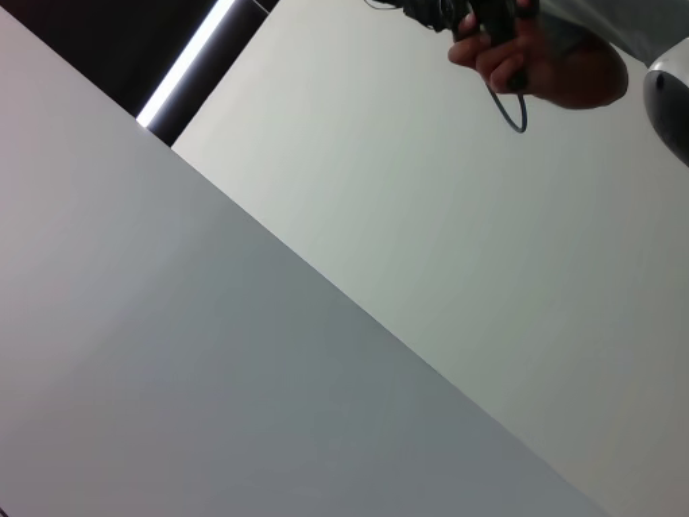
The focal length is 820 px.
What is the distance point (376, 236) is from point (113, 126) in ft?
3.03

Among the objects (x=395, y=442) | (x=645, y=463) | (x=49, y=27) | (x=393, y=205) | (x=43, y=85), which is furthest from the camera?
(x=49, y=27)

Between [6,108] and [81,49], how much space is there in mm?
1772

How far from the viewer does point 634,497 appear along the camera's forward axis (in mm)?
1547

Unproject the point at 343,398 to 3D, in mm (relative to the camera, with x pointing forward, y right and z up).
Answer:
(799, -1, -137)

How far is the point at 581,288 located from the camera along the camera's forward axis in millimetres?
1667

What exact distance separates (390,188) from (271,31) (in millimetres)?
526

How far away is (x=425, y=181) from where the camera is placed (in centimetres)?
180.7

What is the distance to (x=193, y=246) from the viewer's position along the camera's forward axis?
880mm

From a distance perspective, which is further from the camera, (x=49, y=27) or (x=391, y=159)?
(x=49, y=27)

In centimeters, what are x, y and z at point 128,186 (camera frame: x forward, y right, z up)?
(91.8, -24.2, 8.0)

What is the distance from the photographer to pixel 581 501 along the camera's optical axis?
2.398 ft

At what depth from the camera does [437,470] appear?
0.76 m

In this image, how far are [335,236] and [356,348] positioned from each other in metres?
1.02

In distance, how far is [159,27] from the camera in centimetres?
256.7

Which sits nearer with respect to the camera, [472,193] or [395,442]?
[395,442]

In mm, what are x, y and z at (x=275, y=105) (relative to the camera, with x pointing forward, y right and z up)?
(1949, -163, 362)

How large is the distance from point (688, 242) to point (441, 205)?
1.605 ft

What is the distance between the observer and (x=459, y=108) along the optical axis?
6.005 feet

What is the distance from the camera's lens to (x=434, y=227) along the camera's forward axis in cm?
177.5

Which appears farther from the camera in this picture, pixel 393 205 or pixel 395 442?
pixel 393 205

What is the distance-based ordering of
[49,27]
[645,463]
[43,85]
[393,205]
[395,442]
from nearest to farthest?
[395,442] < [43,85] < [645,463] < [393,205] < [49,27]

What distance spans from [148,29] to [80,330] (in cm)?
190.4
